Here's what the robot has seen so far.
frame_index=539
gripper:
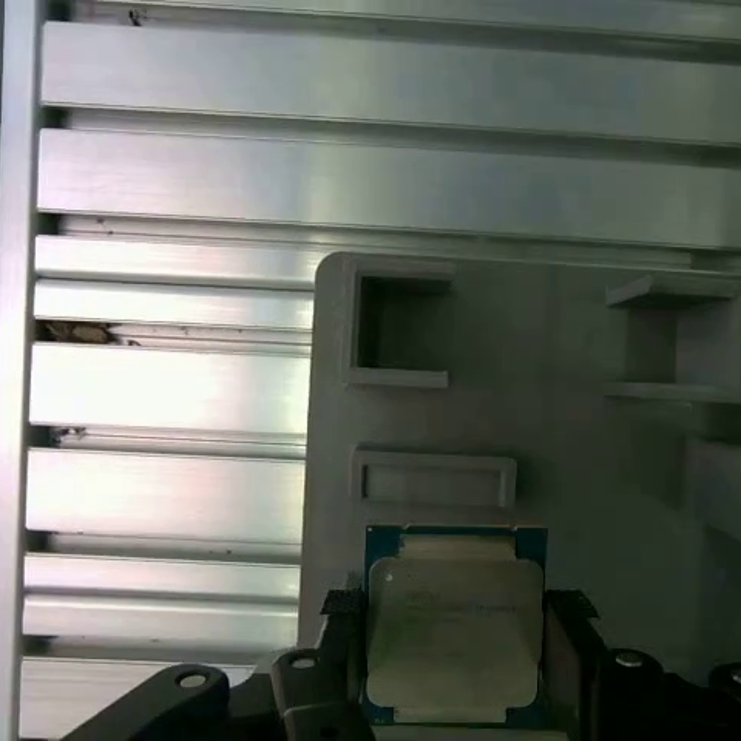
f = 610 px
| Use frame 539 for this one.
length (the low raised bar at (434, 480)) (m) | 0.057 |
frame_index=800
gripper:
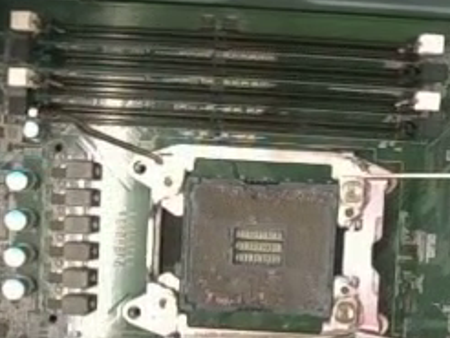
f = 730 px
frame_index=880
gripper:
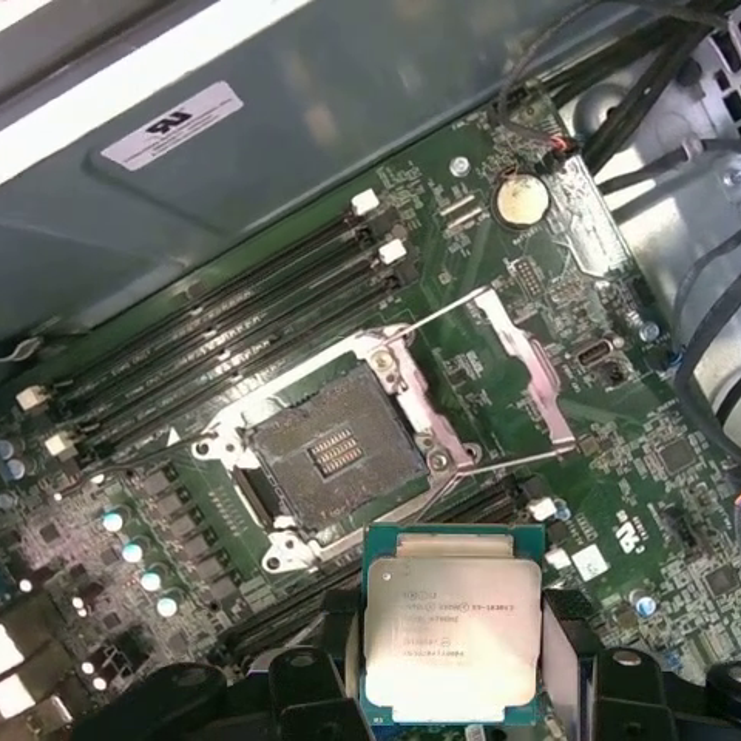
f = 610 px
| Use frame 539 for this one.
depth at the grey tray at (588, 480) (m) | 0.226 |
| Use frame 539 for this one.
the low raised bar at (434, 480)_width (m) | 0.018 |
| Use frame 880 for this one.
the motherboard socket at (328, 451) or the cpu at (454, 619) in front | cpu |
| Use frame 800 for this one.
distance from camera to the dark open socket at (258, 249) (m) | 0.282 |
